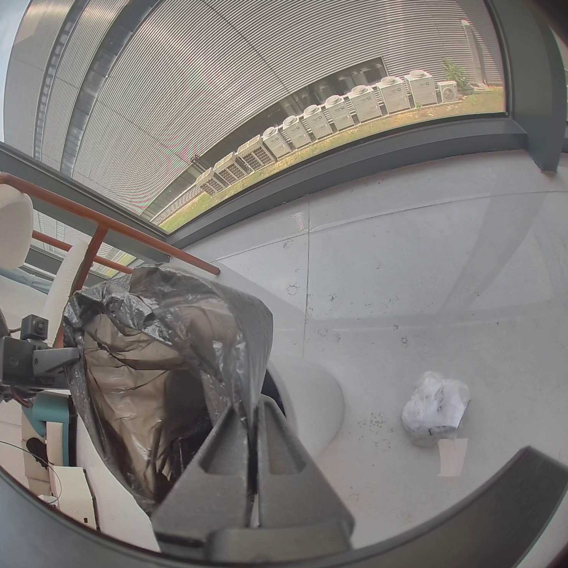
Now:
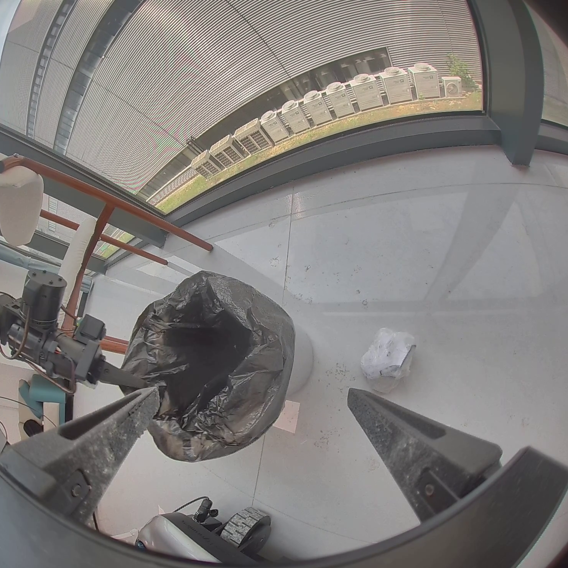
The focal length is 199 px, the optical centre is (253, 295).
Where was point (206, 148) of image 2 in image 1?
[210, 165]
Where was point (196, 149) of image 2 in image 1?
[200, 167]
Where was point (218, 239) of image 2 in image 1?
[227, 261]
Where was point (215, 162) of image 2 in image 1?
[220, 179]
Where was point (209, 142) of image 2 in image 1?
[213, 159]
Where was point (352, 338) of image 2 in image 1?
[389, 383]
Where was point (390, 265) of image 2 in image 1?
[431, 292]
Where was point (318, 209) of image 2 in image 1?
[340, 226]
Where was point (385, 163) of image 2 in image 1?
[411, 172]
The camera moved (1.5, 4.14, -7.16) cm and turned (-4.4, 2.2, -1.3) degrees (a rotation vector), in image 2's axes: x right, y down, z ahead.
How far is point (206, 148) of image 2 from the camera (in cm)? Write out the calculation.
In image 1: (210, 165)
Lens distortion: too large to triangulate
Estimated depth ≈ 57.6 cm
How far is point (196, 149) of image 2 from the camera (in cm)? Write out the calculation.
In image 1: (200, 167)
Lens distortion: too large to triangulate
Estimated depth ≈ 58.2 cm
